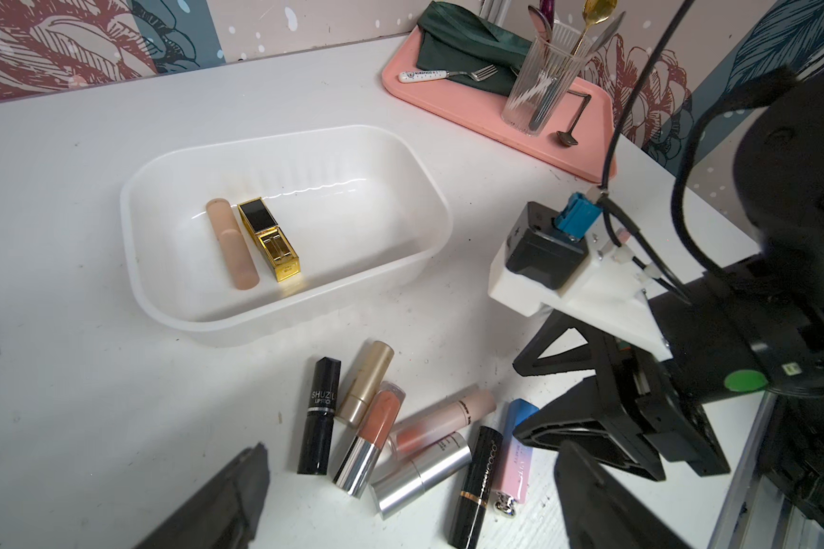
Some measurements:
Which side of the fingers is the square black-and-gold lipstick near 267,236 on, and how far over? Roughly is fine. Best guess: 13 centimetres to the left.
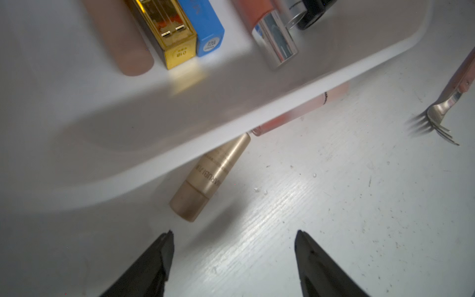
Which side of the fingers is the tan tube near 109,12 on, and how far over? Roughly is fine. Best guess: 7 centimetres to the left.
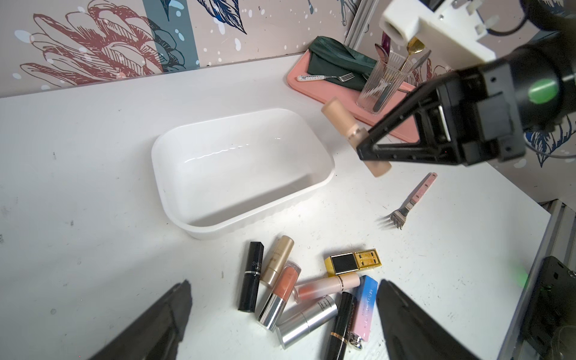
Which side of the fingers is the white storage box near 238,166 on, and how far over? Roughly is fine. Best guess: 8 centimetres to the left.
